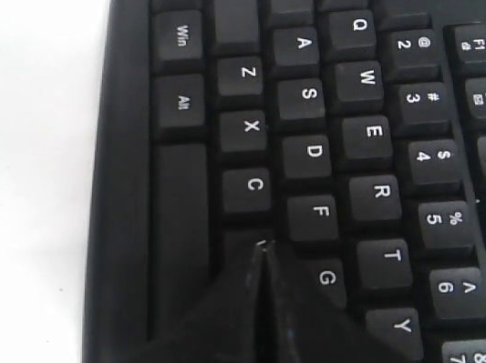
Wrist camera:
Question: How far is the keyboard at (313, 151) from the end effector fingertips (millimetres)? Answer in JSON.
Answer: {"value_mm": 47}

